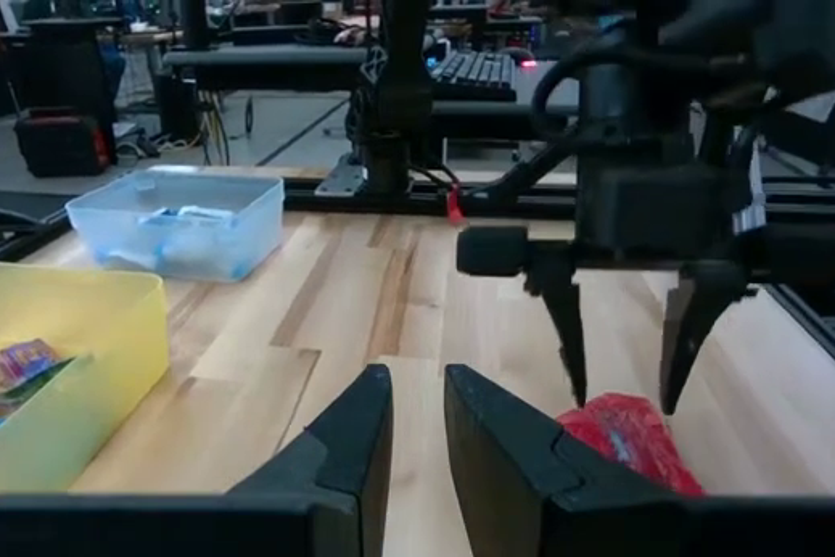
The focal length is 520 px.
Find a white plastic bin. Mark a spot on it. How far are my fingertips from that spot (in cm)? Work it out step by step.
Where the fingertips would meet: pixel (419, 385), depth ≈ 11.0 cm
White plastic bin: pixel (211, 248), depth ≈ 47.7 cm
Forward = object depth − fingertip depth = 47.7 − 11.0 = 36.7 cm
Right of the fingertips ≈ -15.6 cm
Down from the fingertips ≈ -6.1 cm
Total distance = √(forward² + right² + down²) = √(36.7² + (-15.6)² + (-6.1)²) = 40.3 cm
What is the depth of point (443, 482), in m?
0.281
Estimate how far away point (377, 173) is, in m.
0.620
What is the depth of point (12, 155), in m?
4.303
